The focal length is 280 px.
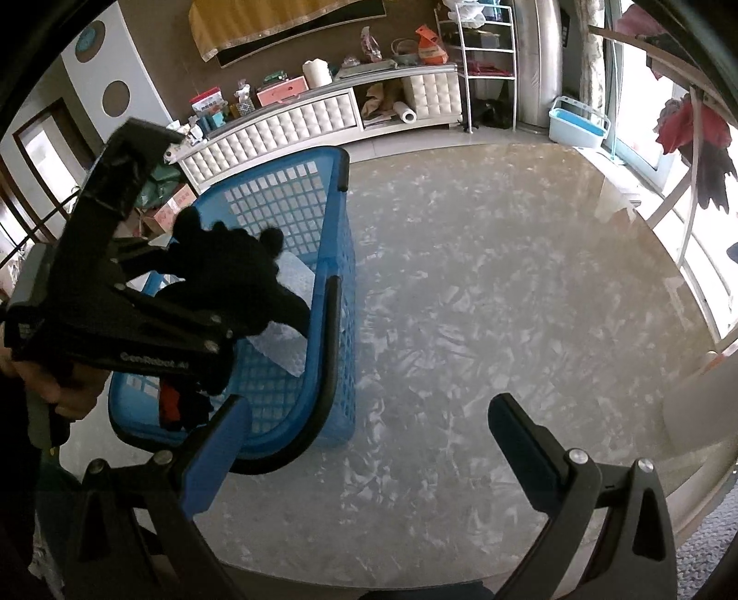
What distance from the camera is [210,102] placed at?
1058 millimetres

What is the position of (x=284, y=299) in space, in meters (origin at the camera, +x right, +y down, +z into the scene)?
(-0.051, -0.009, 0.162)

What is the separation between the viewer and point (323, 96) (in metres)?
1.12

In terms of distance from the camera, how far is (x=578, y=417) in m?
0.18

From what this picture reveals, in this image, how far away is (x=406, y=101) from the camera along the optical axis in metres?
1.33

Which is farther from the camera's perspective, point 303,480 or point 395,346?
point 395,346

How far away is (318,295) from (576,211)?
0.37 meters

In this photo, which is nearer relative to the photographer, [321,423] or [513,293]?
[321,423]

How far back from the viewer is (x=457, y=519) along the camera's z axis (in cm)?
16.2

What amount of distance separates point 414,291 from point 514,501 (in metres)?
0.21

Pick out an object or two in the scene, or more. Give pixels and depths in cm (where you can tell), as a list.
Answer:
- wire shelf (483, 59)
- rack (700, 129)
- basket (340, 286)
- white tufted cabinet (294, 125): 124.4 cm
- light blue tub (578, 121): 95.5 cm
- folded white towel (288, 341): 23.4 cm

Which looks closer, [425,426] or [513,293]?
[425,426]

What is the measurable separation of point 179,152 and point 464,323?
5.852 feet

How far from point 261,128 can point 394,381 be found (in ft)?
5.18

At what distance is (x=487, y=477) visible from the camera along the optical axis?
0.573 ft

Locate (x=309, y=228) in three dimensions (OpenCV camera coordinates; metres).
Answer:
(-0.067, -0.094, 0.295)

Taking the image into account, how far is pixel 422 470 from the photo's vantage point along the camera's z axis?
18.9cm

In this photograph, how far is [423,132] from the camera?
134.9cm
